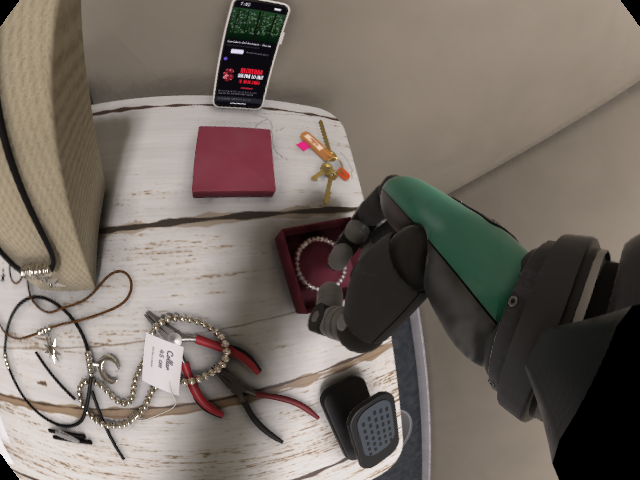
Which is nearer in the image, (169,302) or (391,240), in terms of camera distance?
(391,240)

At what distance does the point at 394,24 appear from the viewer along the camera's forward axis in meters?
0.214

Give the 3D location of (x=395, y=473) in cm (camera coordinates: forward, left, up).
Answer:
(83.2, -45.6, -141.0)

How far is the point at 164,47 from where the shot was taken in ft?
0.599

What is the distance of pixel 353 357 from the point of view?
0.244 meters

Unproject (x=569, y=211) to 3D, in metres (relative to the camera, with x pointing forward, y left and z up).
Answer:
(0.444, -0.832, 0.095)

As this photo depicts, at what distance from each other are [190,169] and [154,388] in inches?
9.20

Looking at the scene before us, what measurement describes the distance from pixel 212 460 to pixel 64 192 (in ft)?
0.891

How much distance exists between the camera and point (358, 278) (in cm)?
10.8

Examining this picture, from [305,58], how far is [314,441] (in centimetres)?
50.4

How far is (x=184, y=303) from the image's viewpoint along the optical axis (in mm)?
190

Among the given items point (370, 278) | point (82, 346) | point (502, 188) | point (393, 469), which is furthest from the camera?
point (393, 469)

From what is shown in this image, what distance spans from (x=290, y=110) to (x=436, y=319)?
3.655 feet

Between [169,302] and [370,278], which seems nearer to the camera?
[370,278]

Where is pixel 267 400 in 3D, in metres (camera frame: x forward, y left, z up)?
(0.193, 0.053, -0.163)

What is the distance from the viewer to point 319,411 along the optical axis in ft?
0.684

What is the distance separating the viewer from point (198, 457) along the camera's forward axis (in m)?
0.139

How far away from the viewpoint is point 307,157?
0.977 ft

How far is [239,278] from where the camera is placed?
0.220 metres

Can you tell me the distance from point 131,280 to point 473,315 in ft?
0.842

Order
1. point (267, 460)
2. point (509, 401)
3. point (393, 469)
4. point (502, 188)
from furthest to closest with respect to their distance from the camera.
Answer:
1. point (393, 469)
2. point (502, 188)
3. point (267, 460)
4. point (509, 401)

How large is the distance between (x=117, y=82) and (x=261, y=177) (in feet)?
0.984

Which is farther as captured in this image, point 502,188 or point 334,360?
point 502,188
